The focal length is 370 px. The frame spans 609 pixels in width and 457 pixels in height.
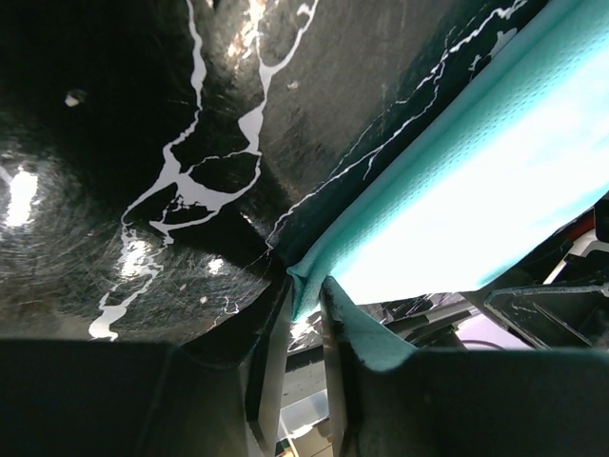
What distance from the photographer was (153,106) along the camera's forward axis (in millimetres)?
65

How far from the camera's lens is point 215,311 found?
14.3 centimetres

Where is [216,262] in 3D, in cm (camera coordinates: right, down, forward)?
(-2.8, 0.9, 11.5)

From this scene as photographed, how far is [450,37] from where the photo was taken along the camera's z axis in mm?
88

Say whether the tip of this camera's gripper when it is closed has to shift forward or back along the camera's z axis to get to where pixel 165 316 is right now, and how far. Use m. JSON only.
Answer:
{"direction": "back", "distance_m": 0.023}

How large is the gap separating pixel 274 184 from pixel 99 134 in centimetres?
4.4

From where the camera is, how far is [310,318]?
8.27 inches

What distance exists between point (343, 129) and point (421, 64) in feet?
0.080

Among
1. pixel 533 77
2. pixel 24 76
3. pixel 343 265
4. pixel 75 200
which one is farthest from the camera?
pixel 343 265

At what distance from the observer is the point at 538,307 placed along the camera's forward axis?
0.910ft

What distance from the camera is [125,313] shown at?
113mm

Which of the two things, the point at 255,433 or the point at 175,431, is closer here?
the point at 175,431

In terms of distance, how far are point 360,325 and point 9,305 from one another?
8.3cm

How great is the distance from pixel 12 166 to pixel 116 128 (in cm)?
1.7

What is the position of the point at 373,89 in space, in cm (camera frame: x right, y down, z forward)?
(1.6, -3.4, 8.8)

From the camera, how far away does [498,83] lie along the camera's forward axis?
10.3cm

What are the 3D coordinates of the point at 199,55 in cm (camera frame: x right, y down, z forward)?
(-1.8, -3.0, 6.2)

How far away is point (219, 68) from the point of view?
65 millimetres

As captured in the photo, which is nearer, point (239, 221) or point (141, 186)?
point (141, 186)

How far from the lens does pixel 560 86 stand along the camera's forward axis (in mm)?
106

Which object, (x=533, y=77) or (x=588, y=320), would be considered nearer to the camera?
(x=533, y=77)

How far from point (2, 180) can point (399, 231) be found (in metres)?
0.118

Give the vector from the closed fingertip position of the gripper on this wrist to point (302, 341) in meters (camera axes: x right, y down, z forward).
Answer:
(-0.001, 0.052, 0.092)

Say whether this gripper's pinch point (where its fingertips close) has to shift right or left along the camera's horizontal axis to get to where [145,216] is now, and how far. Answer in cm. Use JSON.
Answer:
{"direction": "left", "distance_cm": 3.5}

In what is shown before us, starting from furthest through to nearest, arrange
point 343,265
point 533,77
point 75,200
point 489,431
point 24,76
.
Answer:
point 343,265 > point 533,77 > point 75,200 > point 24,76 > point 489,431

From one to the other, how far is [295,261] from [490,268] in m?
0.195

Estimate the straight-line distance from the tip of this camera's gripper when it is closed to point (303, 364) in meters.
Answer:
0.176
